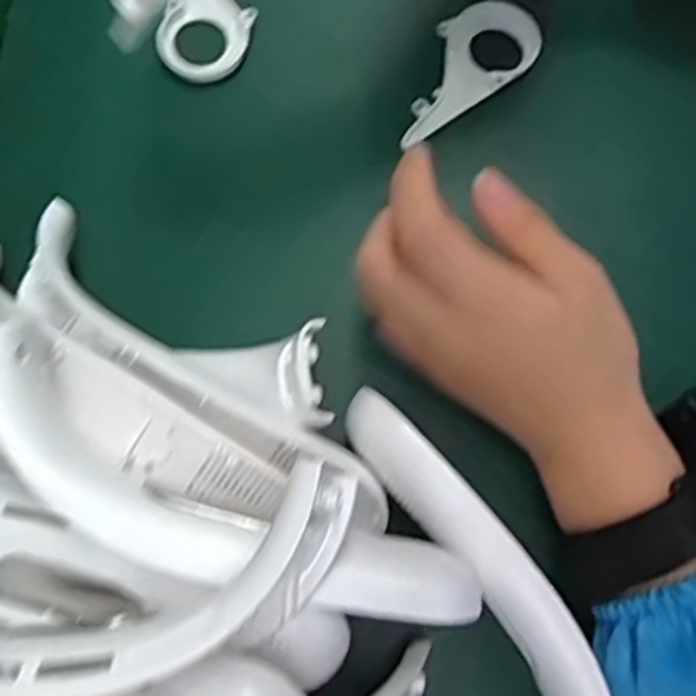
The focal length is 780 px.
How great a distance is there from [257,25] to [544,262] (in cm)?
21.1

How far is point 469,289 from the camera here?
0.936 ft

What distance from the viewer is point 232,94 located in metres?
0.412

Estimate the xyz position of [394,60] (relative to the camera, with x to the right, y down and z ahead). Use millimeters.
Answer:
(25, -155, 418)

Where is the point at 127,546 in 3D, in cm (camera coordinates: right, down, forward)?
(-7.4, 6.7, 26.7)

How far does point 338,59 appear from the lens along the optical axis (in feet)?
1.364

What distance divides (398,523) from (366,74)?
0.242 meters

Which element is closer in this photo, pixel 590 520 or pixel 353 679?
pixel 590 520

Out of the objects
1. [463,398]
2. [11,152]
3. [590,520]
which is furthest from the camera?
[11,152]

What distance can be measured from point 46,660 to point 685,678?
0.210 meters

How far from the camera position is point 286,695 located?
0.825 ft

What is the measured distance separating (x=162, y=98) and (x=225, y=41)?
0.045 meters

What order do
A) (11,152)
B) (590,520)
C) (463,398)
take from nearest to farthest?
(590,520) < (463,398) < (11,152)

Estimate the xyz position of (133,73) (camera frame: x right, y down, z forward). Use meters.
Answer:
(-0.109, -0.140, 0.395)

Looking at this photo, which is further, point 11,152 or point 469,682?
point 11,152

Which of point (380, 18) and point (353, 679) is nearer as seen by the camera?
point (353, 679)

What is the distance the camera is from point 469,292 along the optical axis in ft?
0.937

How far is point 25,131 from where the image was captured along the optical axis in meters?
0.388

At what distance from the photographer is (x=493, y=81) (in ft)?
1.285

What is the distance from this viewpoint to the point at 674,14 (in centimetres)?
41.6

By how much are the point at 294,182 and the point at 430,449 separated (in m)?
0.192

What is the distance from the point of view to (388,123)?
0.429 meters

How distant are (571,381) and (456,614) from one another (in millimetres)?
94
